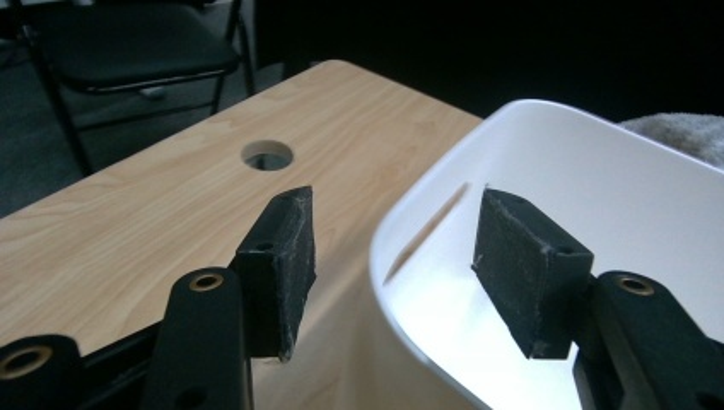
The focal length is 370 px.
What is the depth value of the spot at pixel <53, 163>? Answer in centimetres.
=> 110.8 centimetres.
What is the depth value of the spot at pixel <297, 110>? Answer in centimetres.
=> 42.8 centimetres.
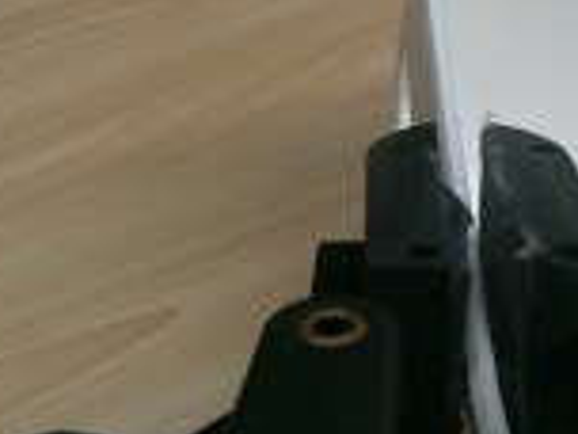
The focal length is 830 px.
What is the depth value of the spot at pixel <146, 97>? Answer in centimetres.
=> 31.2 centimetres.
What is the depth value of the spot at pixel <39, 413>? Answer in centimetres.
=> 23.4 centimetres.
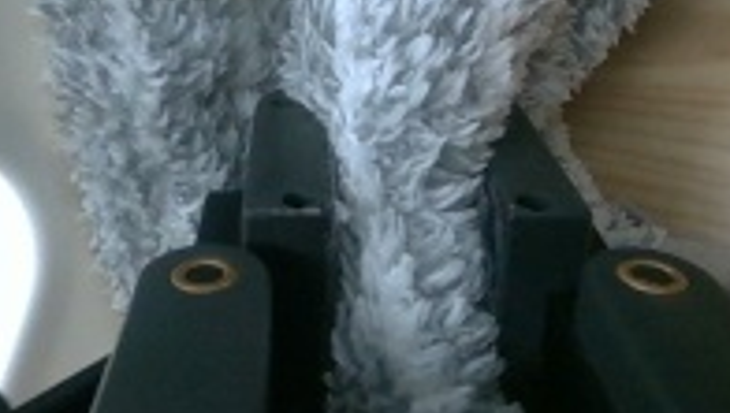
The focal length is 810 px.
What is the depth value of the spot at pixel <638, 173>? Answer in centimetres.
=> 15.9 centimetres.
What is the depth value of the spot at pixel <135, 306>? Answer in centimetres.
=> 6.9 centimetres.
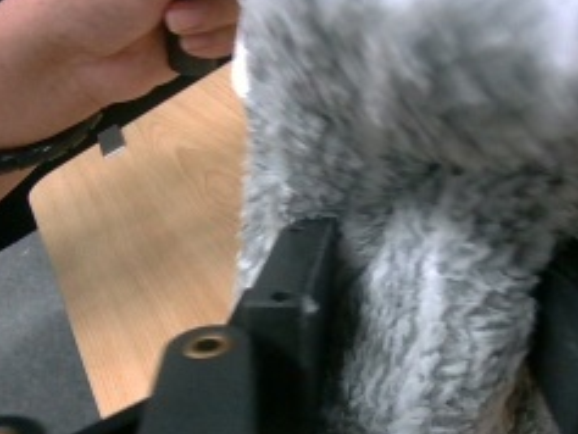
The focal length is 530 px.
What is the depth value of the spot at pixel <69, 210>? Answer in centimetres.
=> 44.0 centimetres.
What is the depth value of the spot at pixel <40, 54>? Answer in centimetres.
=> 24.2 centimetres.
